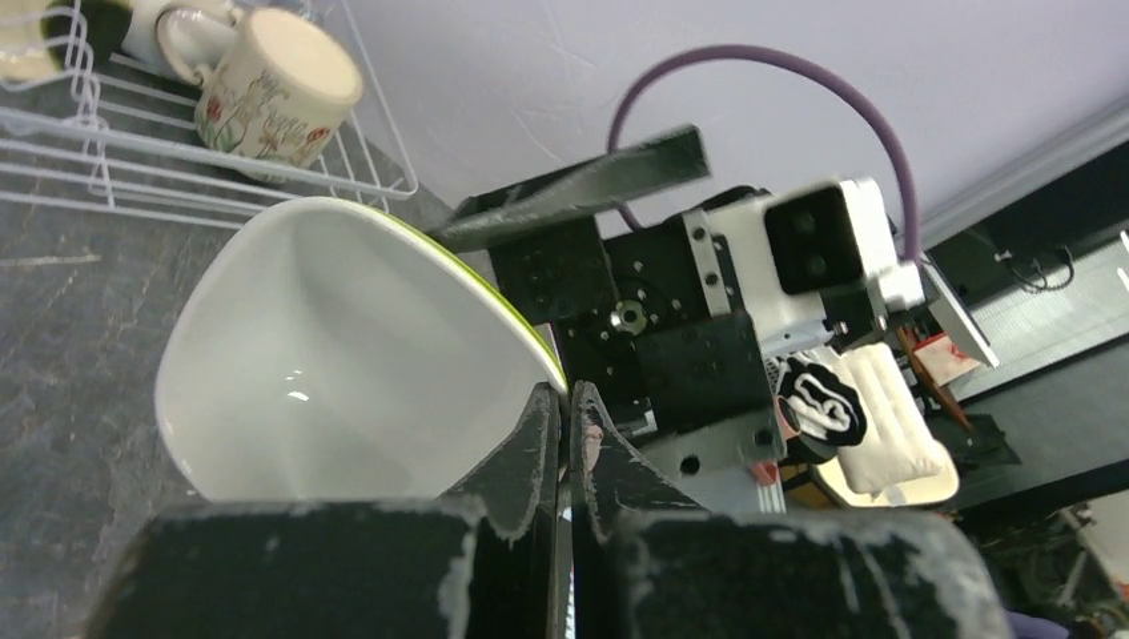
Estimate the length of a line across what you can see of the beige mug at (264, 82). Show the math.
Real size ~ 16.8 cm
Edges: (169, 64), (356, 101)
Apparent size = sqrt((356 - 169)**2 + (101 - 64)**2) = 191 px
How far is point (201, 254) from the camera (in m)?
0.47
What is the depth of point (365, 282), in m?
0.15
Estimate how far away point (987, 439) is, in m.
3.46
